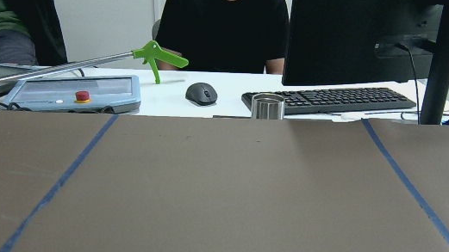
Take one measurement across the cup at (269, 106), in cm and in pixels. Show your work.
Real size: about 5.6 cm
Endpoints: (251, 106), (283, 106)
Size in the image = 283 - 251 = 32 px
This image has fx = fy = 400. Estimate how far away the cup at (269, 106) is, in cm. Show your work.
Distance from the camera = focal length * real size / size in the image = 400 * 5.6 / 32 = 70.0 cm
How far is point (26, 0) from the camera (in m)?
1.518
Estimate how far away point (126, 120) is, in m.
0.611
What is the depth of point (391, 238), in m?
0.377
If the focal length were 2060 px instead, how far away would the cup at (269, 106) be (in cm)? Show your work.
Distance from the camera = focal length * real size / size in the image = 2060 * 5.6 / 32 = 360.5 cm
